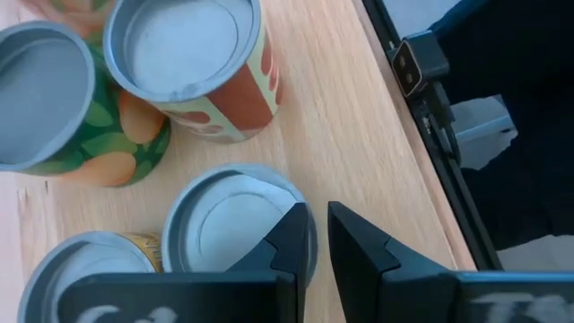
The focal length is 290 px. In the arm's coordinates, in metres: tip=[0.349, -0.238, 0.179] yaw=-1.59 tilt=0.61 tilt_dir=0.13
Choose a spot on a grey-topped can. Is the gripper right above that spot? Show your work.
Grey-topped can: pixel (236, 201)
Where the gripper would land: (318, 221)
Gap right in the picture ≈ -0.035 m
Gap up in the picture ≈ 0.007 m
Picture right, in the arm's axes = (cos(yaw), sin(yaw)) = (cos(-1.59), sin(-1.59)) = (-0.019, -1.000)
Picture up, in the arm's axes = (-sin(yaw), cos(yaw)) = (1.000, -0.019)
Move = gap right × picture right + gap up × picture up = -0.035 × (-0.019, -1.000) + 0.007 × (1.000, -0.019) = (0.008, 0.035) m
New position = tip + move = (0.349, -0.238) + (0.008, 0.035) = (0.357, -0.203) m
Length of the move = √(0.008² + 0.035²) = 0.036 m
Lined up (within 0.02 m)? 0.036 ≥ 0.02, so no
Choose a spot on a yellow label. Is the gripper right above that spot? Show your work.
Yellow label: pixel (148, 241)
Where the gripper would land: (318, 221)
Gap right in the picture ≈ -0.078 m
Gap up in the picture ≈ -0.010 m
Picture right, in the arm's axes = (cos(yaw), sin(yaw)) = (cos(-1.59), sin(-1.59)) = (-0.019, -1.000)
Picture up, in the arm's axes = (-sin(yaw), cos(yaw)) = (1.000, -0.019)
Move = gap right × picture right + gap up × picture up = -0.078 × (-0.019, -1.000) + (-0.010) × (1.000, -0.019) = (-0.009, 0.078) m
New position = tip + move = (0.349, -0.238) + (-0.009, 0.078) = (0.340, -0.160) m
Length of the move = √((-0.009)² + 0.078²) = 0.079 m
Lined up (within 0.02 m)? 0.079 ≥ 0.02, so no
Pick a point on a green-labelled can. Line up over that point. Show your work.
Green-labelled can: pixel (84, 134)
Where the gripper would land: (318, 221)
Gap right in the picture ≈ -0.089 m
Gap up in the picture ≈ 0.030 m
Picture right, in the arm's axes = (cos(yaw), sin(yaw)) = (cos(-1.59), sin(-1.59)) = (-0.019, -1.000)
Picture up, in the arm's axes = (-sin(yaw), cos(yaw)) = (1.000, -0.019)
Move = gap right × picture right + gap up × picture up = -0.089 × (-0.019, -1.000) + 0.030 × (1.000, -0.019) = (0.032, 0.088) m
New position = tip + move = (0.349, -0.238) + (0.032, 0.088) = (0.381, -0.150) m
Length of the move = √(0.032² + 0.088²) = 0.094 m
Lined up to begin with (within 0.02 m)? 0.094 ≥ 0.02, so no
